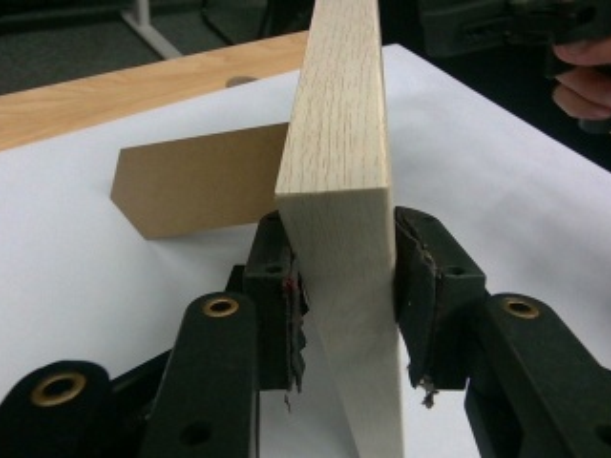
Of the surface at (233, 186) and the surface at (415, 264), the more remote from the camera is the surface at (233, 186).
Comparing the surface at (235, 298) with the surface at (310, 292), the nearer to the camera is the surface at (235, 298).
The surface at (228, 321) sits 6.8 centimetres from the camera.
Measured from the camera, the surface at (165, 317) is 24.7 centimetres away.
